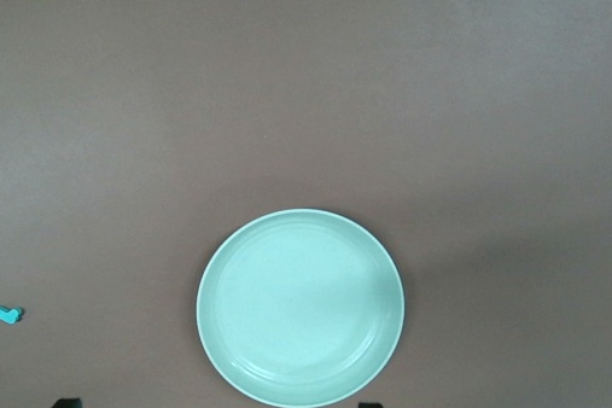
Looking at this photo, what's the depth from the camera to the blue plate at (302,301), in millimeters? The blue plate at (302,301) sits about 463 millimeters away.
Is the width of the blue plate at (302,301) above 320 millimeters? nope
